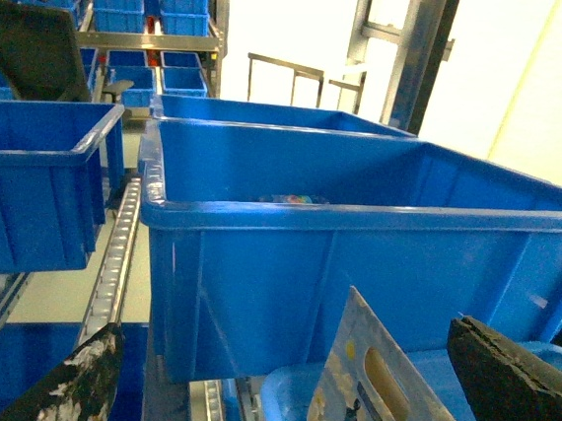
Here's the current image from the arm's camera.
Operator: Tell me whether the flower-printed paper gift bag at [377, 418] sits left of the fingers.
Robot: nope
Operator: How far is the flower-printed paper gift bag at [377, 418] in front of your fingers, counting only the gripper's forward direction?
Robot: 6.6 centimetres
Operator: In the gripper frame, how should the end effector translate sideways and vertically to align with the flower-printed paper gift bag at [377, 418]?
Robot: 6.0 centimetres to the right, 12.6 centimetres down
